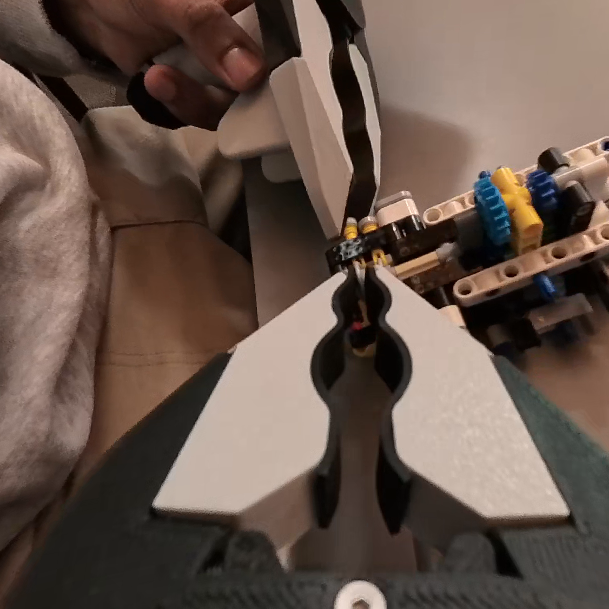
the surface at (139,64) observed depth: 233 millimeters
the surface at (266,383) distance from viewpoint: 89 millimeters
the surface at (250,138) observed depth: 185 millimeters
